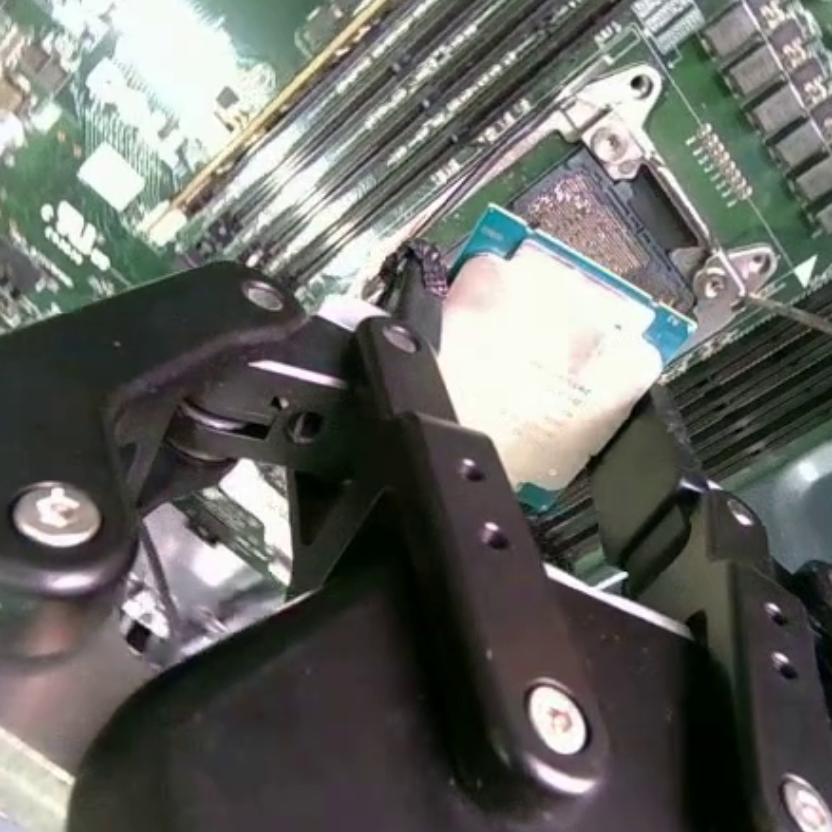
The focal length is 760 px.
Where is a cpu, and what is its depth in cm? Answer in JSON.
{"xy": [557, 367], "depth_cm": 14.6}
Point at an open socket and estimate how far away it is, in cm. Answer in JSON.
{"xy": [614, 200], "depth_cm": 18.7}
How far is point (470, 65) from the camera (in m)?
0.173
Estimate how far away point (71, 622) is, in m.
0.061
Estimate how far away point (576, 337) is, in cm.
14.4
